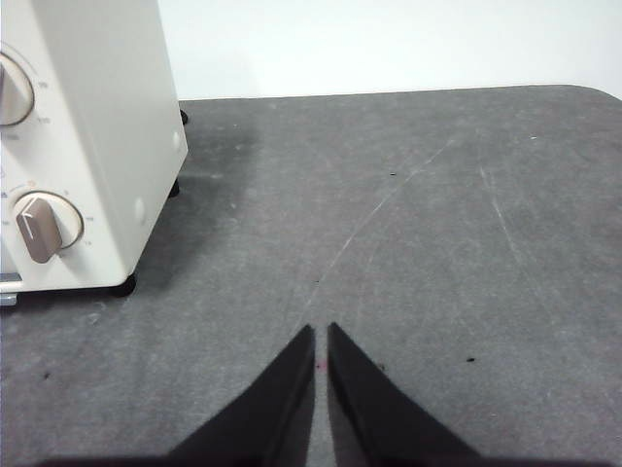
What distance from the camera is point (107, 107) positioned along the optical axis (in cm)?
25.7

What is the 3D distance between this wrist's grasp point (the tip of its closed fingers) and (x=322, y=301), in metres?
0.18

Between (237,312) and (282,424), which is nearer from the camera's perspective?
(282,424)

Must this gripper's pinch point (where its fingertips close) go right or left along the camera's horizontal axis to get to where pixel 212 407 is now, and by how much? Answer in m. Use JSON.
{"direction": "left", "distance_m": 0.057}

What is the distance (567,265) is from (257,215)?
0.25m

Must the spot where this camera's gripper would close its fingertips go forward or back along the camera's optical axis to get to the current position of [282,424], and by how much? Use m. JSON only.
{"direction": "back", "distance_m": 0.050}

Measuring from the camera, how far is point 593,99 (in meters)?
0.64

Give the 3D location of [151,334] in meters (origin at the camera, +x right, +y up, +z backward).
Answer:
(-0.106, -0.064, -0.278)

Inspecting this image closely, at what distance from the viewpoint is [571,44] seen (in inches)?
26.46

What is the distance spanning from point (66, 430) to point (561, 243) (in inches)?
13.99

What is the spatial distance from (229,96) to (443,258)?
1.593ft

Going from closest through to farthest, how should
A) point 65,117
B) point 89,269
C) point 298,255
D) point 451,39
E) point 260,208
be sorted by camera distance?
point 65,117 → point 89,269 → point 298,255 → point 260,208 → point 451,39

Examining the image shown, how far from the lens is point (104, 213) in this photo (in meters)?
0.25

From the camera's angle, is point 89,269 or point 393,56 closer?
point 89,269

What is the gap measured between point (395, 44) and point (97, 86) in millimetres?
520

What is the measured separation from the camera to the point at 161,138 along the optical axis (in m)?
0.36

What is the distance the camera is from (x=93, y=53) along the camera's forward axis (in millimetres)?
243

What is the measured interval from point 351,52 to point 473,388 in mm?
557

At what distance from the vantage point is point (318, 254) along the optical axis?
1.131 ft

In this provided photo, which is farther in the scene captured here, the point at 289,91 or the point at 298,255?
the point at 289,91

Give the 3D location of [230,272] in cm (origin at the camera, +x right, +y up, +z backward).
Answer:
(-6.6, -3.0, -32.7)

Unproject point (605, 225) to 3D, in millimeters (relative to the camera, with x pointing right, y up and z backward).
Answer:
(241, 6, -370)

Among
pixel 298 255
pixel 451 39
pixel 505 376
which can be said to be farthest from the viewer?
pixel 451 39

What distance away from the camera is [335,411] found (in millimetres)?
103

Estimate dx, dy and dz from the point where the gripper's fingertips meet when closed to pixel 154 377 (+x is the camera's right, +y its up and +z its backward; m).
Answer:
(-0.094, -0.053, -0.126)

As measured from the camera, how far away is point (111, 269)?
10.57 inches

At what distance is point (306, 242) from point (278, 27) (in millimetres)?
421
